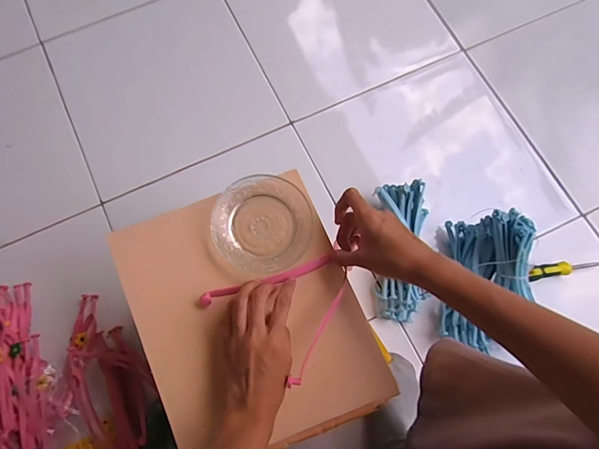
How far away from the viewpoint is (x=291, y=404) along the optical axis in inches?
16.26

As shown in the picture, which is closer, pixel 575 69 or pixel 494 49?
pixel 575 69

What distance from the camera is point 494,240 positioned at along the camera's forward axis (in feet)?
2.139

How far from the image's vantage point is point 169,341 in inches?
16.14

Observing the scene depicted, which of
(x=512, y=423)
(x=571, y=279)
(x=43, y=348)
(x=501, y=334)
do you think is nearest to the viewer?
(x=501, y=334)

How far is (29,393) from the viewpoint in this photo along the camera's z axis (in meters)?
0.550

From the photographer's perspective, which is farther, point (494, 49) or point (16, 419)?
point (494, 49)

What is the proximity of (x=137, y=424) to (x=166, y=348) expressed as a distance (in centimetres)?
25.7

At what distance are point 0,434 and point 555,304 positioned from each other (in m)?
0.923

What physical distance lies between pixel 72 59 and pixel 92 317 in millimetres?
643

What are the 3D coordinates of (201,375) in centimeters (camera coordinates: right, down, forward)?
(-10.7, 16.3, 40.4)

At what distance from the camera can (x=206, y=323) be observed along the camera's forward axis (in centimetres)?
41.8

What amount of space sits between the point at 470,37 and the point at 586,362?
53.18 inches

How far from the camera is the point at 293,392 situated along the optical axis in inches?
16.40

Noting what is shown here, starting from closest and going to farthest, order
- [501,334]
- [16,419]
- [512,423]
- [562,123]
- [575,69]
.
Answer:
1. [501,334]
2. [512,423]
3. [16,419]
4. [575,69]
5. [562,123]

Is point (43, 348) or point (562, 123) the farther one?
point (562, 123)

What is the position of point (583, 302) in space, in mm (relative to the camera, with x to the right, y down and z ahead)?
(477, 132, 702)

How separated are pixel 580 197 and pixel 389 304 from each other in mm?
1433

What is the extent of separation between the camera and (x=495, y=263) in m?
0.637

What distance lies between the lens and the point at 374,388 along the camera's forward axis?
1.359 feet

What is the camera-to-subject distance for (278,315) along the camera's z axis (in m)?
0.382

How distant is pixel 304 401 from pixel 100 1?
0.989 metres

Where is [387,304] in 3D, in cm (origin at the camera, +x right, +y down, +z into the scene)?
(14.4, 13.3, 65.8)
